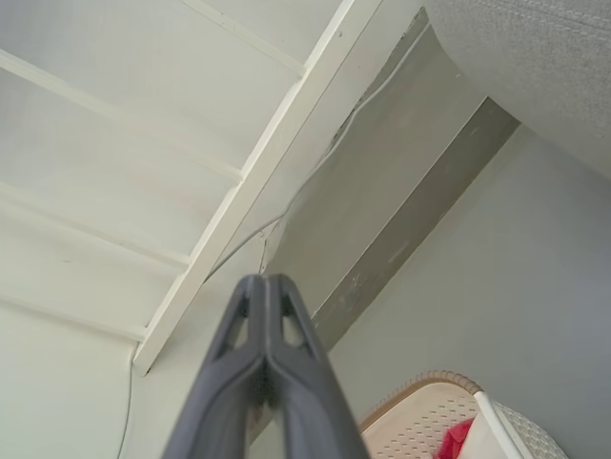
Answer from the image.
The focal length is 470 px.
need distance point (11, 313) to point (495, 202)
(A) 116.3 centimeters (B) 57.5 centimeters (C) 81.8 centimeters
(C)

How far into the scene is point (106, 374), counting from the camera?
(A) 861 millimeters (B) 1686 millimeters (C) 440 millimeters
(A)

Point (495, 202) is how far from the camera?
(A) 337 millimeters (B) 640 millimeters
(B)

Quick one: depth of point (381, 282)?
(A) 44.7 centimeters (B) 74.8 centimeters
(B)

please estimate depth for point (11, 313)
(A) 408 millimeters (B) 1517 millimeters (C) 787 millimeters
(C)

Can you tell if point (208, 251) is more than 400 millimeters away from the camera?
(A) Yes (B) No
(A)

